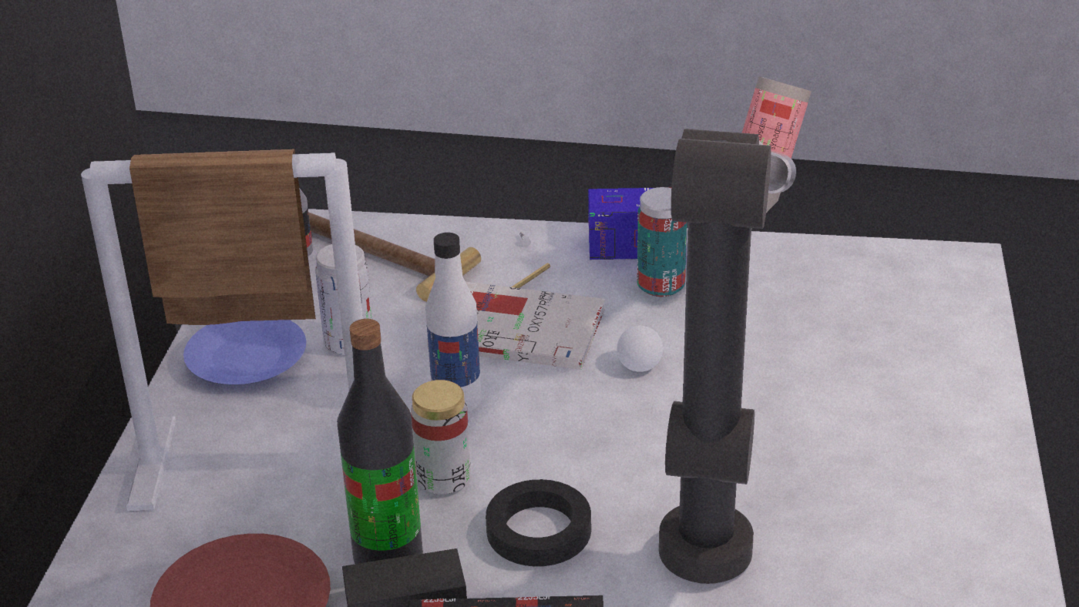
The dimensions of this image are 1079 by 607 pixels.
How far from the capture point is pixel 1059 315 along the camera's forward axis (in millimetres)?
3756

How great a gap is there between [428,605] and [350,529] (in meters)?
0.14

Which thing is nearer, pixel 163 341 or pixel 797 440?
pixel 797 440

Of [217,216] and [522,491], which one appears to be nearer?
[217,216]

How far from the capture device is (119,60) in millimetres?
2273

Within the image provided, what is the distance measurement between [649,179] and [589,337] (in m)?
2.29

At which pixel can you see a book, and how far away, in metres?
(535,325), 2.098 metres

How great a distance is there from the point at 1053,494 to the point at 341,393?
1786 millimetres

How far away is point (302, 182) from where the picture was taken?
4.34m

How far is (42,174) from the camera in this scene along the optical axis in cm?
204.5

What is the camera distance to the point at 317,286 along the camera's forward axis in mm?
2037

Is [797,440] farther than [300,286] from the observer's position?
Yes

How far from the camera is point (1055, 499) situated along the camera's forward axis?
3.23 meters

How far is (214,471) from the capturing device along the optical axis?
6.227 feet

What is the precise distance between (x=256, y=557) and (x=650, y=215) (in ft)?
2.25

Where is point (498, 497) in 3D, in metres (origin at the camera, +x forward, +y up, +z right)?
(1.812, -0.215, -0.046)

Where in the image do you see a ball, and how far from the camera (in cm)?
[640, 348], 200.0 cm

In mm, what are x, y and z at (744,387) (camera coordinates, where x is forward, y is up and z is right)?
(2006, -103, 252)

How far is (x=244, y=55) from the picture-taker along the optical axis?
4543mm
